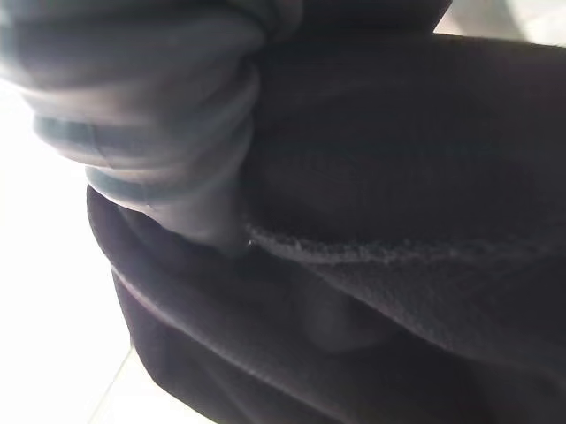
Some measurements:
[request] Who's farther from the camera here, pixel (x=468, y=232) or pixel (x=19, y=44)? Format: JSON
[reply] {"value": "pixel (x=468, y=232)"}
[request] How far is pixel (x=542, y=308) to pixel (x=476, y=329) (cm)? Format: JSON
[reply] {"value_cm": 1.3}
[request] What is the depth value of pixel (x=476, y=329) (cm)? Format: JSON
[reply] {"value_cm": 5.8}
